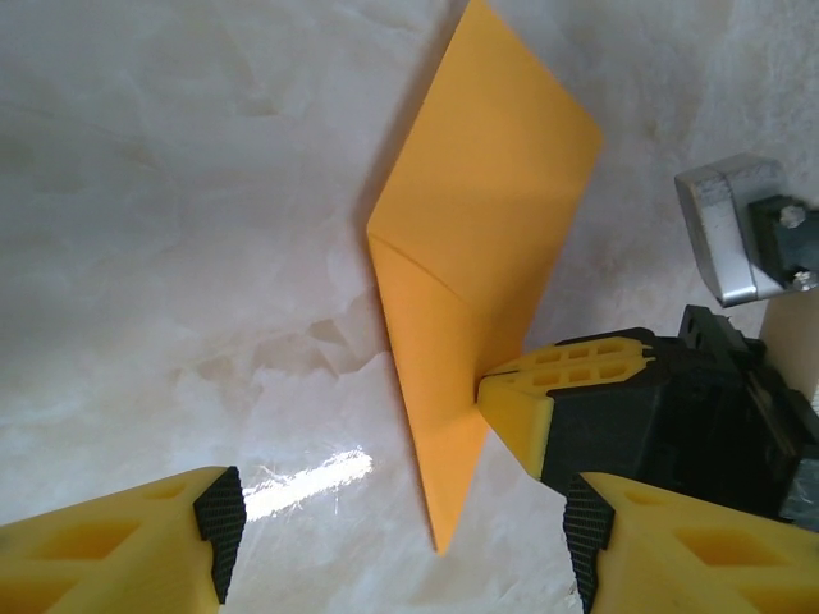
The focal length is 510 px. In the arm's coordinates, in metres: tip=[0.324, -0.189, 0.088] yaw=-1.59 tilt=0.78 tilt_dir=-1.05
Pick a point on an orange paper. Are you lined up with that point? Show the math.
Orange paper: pixel (470, 220)
Going straight down, the gripper lands at: (243, 409)
Offset right in the image ≈ 0.091 m
Offset up in the image ≈ 0.062 m
Image right, in the arm's axes = (cos(yaw), sin(yaw)) = (cos(-1.59), sin(-1.59)) = (-0.019, -1.000)
Image up, in the arm's axes = (-sin(yaw), cos(yaw)) = (1.000, -0.019)
Move = offset right × image right + offset up × image up = 0.091 × (-0.019, -1.000) + 0.062 × (1.000, -0.019) = (0.060, -0.092) m
Target = tip + move = (0.324, -0.189) + (0.060, -0.092) = (0.384, -0.281) m
Distance to move = √(0.060² + (-0.092)²) = 0.110 m
Lined up (within 0.02 m)? 0.110 ≥ 0.02, so no
